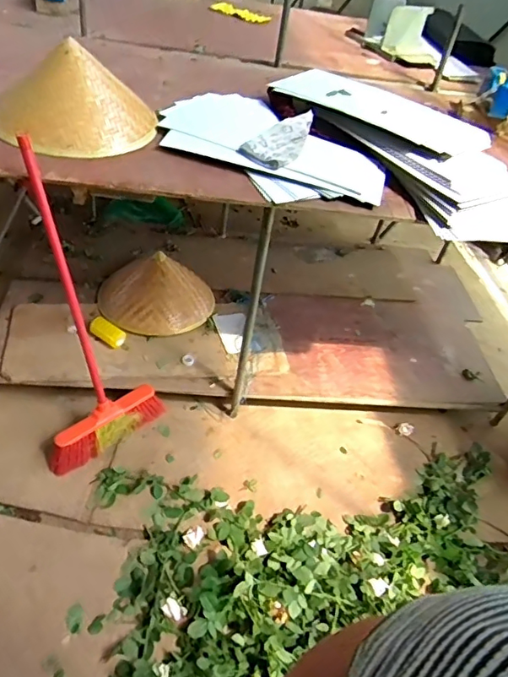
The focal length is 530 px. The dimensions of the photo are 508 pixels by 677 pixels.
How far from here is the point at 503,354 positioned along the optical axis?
2044mm

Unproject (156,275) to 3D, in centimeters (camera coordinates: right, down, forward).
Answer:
(-32.4, -20.9, 176.5)

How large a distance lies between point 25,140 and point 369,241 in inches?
71.11

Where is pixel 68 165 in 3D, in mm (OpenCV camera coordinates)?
(-409, -383, 1173)

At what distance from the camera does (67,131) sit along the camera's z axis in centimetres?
121.6

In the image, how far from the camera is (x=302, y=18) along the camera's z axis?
216.1cm

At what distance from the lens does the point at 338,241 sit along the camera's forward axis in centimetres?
269.8

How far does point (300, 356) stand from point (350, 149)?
0.735 metres

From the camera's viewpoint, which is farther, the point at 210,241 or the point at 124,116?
the point at 210,241

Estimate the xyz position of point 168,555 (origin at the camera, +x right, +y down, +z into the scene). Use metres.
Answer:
(-0.223, 0.563, 1.382)

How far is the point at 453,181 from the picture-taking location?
119.3 centimetres

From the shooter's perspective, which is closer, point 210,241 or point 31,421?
point 31,421

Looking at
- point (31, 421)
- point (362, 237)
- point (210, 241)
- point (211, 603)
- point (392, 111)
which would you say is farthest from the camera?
point (362, 237)

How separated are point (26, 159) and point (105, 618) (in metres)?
1.059

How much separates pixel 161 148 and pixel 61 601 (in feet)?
3.735

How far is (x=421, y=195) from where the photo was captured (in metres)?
1.259

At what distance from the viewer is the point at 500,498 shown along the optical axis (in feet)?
5.304

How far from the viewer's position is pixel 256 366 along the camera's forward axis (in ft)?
5.742

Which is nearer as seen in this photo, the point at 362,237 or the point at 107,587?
the point at 107,587

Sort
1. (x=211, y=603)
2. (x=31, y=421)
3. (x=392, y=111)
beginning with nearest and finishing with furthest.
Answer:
(x=211, y=603) < (x=392, y=111) < (x=31, y=421)

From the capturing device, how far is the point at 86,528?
143.0 cm

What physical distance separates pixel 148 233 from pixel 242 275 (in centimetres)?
42.1

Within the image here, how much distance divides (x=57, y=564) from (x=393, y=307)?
4.575ft
